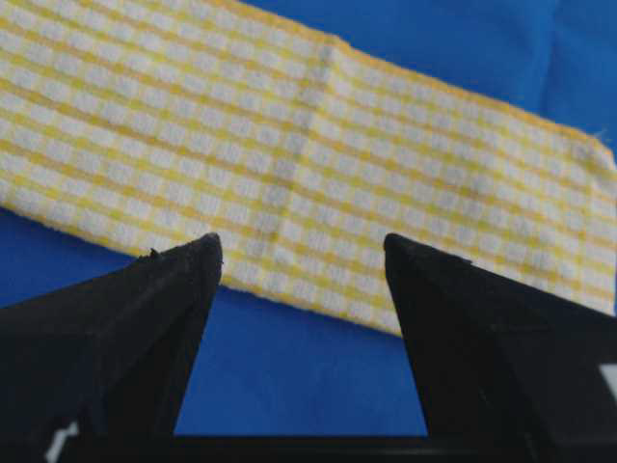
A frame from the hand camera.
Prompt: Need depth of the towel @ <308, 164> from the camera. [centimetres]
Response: About 28.9 cm

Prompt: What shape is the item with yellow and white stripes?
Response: It is roughly a long rectangle.

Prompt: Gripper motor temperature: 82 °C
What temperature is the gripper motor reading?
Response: 82 °C

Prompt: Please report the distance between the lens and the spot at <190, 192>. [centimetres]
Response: About 27.7 cm

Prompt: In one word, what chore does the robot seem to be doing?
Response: Folding

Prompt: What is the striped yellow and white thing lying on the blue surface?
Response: A towel or cloth

